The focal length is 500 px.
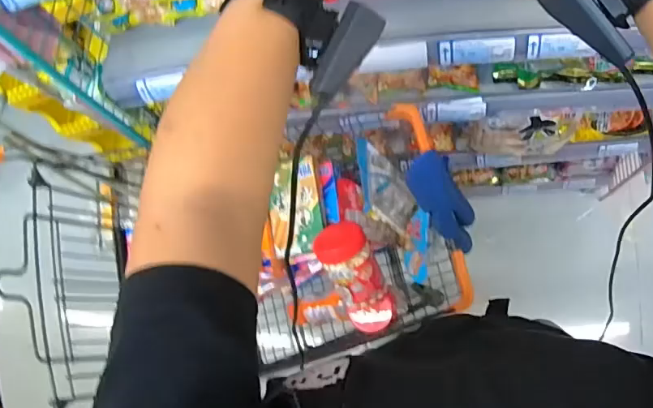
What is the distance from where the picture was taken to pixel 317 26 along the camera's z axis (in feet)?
1.049

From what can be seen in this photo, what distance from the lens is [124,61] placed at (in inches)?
26.04

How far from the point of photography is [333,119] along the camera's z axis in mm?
771

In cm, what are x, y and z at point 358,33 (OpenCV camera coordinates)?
(2.0, -11.4, 32.2)

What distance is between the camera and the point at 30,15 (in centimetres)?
50.3

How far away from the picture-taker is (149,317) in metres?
0.225

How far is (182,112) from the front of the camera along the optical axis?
260 mm

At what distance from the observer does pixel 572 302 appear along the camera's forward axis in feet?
5.060

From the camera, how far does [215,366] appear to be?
22.6cm

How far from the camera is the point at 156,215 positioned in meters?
0.245
